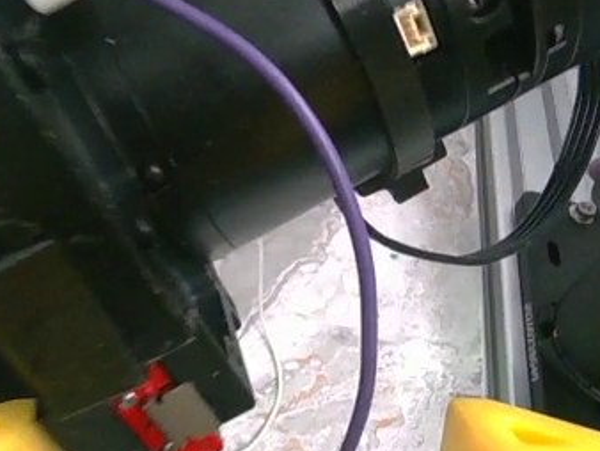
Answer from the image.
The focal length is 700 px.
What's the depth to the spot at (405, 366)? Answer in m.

Approx. 0.322 m

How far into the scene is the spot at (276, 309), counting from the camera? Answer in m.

Approx. 0.324 m

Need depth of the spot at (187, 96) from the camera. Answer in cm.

Approx. 8.7 cm

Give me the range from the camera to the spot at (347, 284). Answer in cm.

Approx. 34.3 cm

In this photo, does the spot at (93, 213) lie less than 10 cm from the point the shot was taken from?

Yep

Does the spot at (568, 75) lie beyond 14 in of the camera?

Yep

